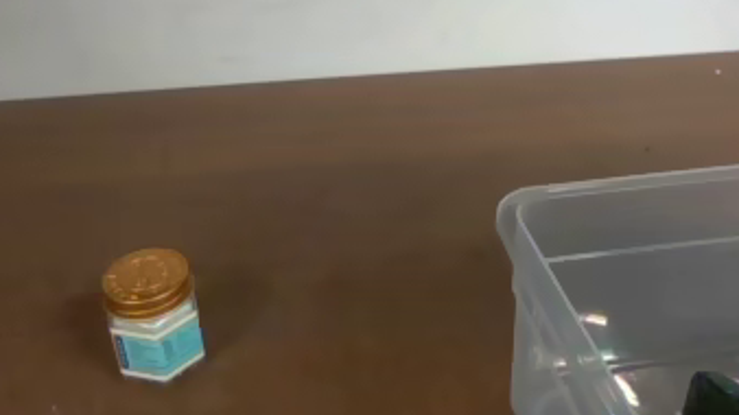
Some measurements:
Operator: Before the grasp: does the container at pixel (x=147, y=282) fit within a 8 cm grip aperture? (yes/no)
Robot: Yes.
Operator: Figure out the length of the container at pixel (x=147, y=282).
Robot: 6.0 cm.
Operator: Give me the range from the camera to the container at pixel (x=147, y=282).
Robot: 30.8 cm.
